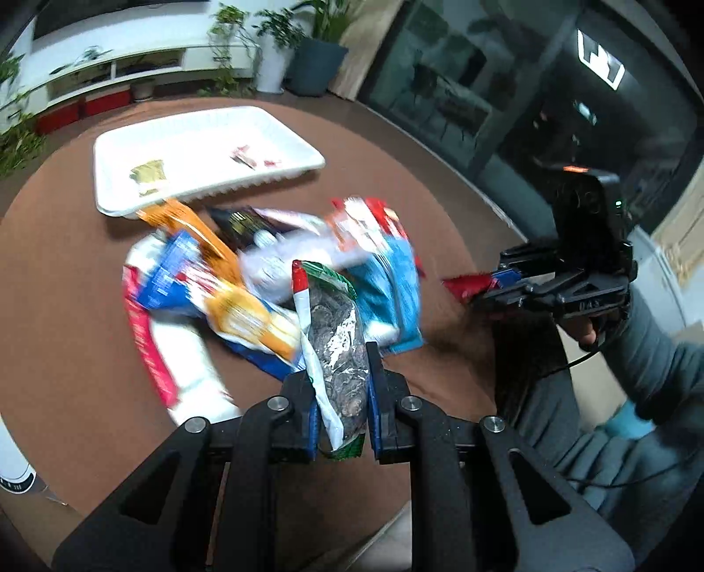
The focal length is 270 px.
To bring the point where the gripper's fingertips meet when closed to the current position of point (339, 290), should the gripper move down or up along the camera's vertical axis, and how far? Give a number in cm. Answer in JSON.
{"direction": "up", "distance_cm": 3.1}

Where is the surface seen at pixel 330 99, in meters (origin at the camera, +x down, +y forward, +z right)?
(-1.944, 2.411, -0.163)

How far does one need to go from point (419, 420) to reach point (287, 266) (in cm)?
15.2

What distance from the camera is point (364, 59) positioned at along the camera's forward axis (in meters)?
2.12

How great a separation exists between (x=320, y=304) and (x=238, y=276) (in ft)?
0.40

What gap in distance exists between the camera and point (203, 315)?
0.16m

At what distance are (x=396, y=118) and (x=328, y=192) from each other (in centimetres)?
293.2

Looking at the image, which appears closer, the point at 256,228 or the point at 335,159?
the point at 256,228

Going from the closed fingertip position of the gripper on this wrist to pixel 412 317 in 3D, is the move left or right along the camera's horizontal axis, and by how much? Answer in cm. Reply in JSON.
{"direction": "right", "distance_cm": 5.3}

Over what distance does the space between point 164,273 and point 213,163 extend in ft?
0.75

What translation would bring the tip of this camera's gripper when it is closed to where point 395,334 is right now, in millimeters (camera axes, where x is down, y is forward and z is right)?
(6, 77, 39)

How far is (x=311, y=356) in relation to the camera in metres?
0.09

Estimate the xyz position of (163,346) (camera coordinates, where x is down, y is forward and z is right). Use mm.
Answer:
(42, 144, -118)

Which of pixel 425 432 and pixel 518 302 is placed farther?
pixel 518 302

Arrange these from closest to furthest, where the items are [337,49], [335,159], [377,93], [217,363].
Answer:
[217,363] → [335,159] → [337,49] → [377,93]

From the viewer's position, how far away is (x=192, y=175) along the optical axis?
285mm

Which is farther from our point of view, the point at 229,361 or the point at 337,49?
the point at 337,49

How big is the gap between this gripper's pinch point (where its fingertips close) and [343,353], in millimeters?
33

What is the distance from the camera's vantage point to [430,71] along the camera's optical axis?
2128 mm

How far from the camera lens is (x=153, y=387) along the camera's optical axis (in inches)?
5.73

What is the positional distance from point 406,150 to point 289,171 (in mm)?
2221

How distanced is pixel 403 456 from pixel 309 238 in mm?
166

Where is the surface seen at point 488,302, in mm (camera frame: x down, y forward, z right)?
(16, 188, 109)

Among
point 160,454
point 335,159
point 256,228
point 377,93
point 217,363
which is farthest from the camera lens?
point 377,93

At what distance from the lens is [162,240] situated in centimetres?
17.4

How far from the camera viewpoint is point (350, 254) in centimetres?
19.9

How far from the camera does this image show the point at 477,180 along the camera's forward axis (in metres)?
2.37
